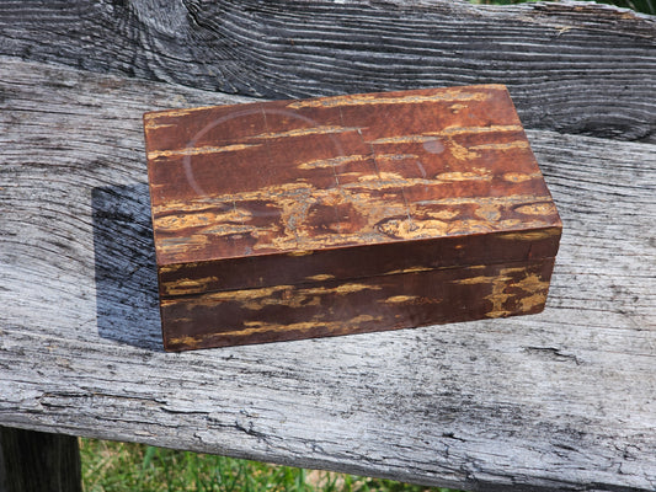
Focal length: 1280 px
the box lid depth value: 25.4 inches.
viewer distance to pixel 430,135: 26.6 inches.
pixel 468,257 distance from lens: 25.3 inches.
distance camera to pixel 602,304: 27.1 inches.
